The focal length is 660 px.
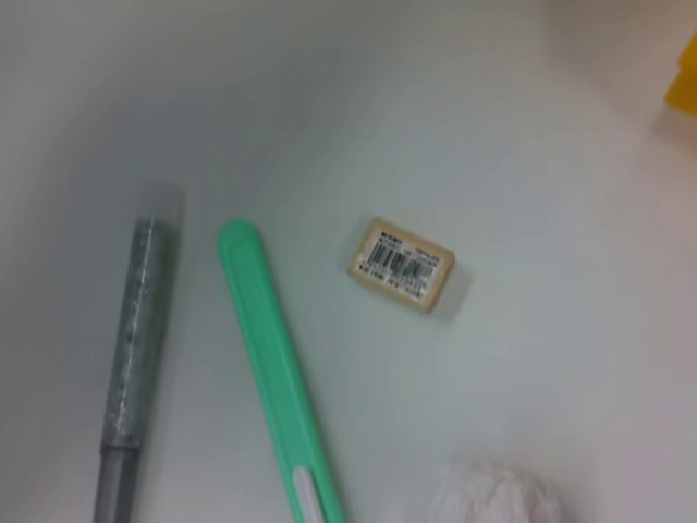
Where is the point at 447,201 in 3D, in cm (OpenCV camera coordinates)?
(3.4, -2.3, 24.3)

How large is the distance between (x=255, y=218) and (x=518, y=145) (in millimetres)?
102

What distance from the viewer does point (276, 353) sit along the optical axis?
225 millimetres

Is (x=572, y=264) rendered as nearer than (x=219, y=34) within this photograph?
Yes

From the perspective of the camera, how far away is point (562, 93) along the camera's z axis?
0.246 metres

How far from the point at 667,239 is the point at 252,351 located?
0.148m

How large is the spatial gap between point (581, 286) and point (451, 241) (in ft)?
0.154

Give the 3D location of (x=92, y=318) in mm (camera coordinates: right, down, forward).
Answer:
(-100, 21, 251)

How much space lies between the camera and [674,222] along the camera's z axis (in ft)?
0.751

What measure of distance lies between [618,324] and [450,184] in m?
0.076

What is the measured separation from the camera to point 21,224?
0.265m

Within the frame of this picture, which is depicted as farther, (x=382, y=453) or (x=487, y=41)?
(x=487, y=41)

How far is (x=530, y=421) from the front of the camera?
22.0 cm

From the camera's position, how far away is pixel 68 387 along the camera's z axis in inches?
9.69

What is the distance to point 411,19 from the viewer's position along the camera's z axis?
0.263 m

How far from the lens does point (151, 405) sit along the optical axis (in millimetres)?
239

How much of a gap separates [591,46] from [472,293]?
105mm

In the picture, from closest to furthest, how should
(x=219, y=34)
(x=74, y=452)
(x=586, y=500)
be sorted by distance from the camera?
(x=586, y=500)
(x=74, y=452)
(x=219, y=34)

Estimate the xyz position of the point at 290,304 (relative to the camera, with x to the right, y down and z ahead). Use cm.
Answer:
(-2.4, 1.5, 24.0)

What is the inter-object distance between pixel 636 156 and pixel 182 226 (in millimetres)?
169

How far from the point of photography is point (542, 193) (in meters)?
0.238

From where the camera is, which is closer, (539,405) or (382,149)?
(539,405)

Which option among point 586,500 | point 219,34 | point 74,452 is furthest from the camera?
point 219,34
